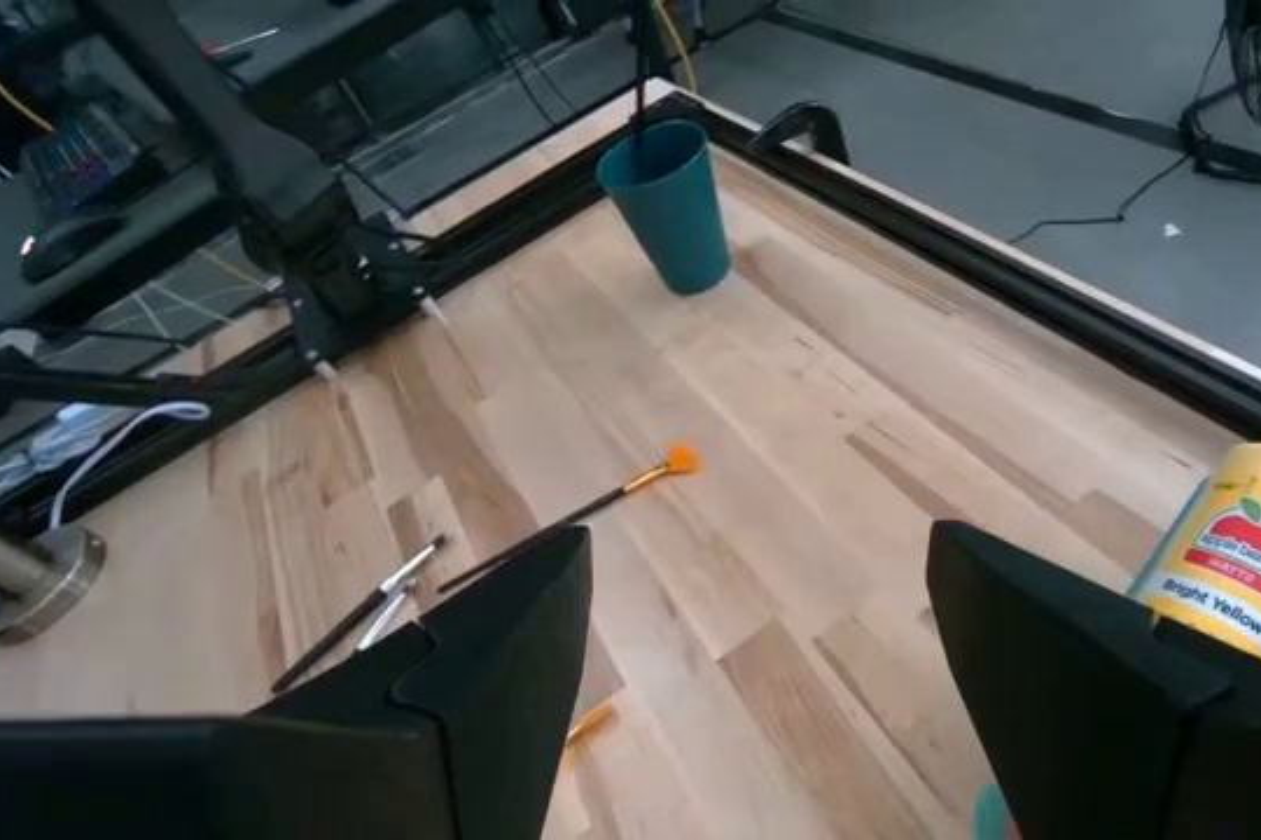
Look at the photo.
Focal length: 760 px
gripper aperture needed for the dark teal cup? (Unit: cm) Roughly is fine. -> Probably around 7cm.
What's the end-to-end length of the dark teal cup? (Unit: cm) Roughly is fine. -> About 12cm, I think.
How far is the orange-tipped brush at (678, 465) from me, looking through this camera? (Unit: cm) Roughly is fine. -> I'd say 47cm.
